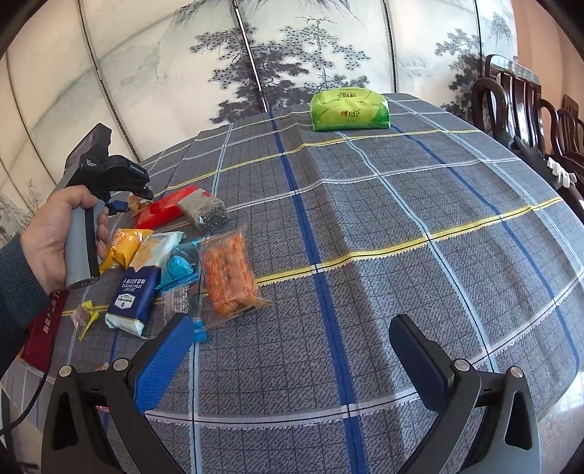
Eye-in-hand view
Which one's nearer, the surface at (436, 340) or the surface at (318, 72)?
surface at (436, 340)
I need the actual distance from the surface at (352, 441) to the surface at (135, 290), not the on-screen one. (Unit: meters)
0.222
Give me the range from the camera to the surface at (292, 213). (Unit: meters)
0.237
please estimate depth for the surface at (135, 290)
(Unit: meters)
0.185
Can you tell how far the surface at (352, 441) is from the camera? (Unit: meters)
0.091
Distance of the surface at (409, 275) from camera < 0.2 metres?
Yes.
